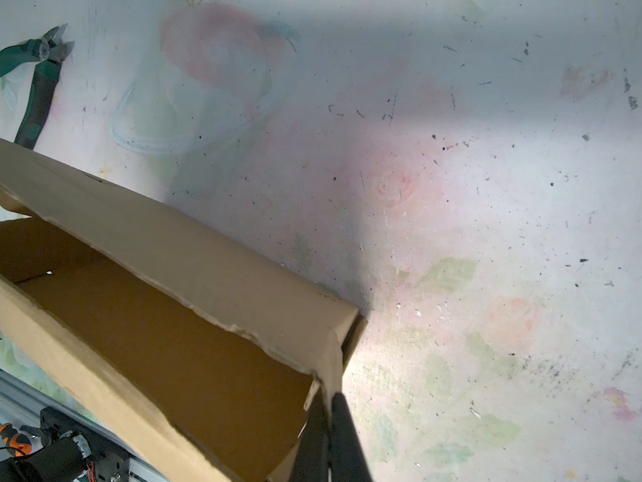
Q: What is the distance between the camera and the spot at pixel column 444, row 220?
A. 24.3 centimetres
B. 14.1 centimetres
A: A.
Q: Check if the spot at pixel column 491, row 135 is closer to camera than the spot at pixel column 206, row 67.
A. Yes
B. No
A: A.
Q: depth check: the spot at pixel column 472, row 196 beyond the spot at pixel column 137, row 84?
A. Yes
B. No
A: B.
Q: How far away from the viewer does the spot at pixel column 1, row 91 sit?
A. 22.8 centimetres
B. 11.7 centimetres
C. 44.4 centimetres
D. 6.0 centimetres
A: C.
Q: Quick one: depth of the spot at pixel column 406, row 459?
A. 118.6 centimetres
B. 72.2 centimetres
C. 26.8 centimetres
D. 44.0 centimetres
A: C.
